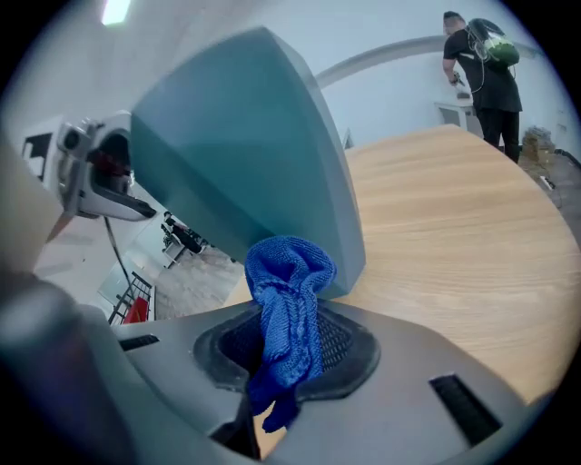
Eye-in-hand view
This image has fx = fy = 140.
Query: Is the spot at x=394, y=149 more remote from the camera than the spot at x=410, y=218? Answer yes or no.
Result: yes
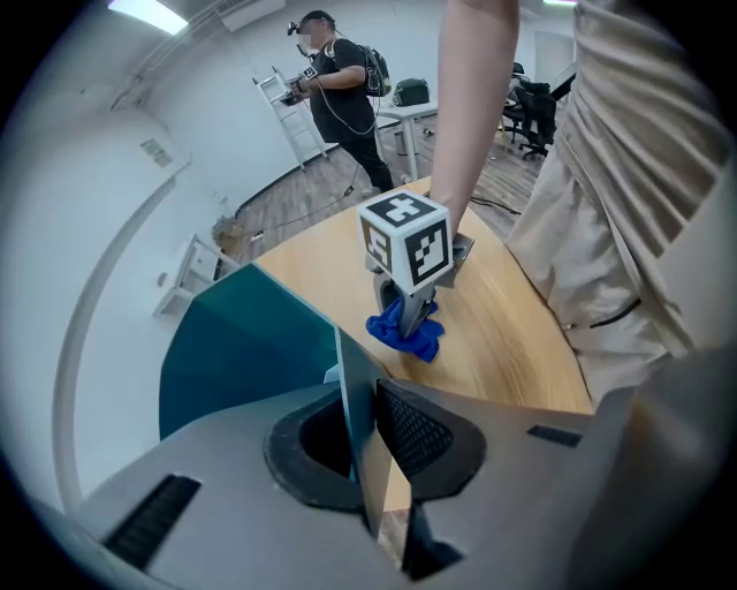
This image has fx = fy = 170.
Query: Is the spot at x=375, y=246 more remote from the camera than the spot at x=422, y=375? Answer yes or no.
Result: no
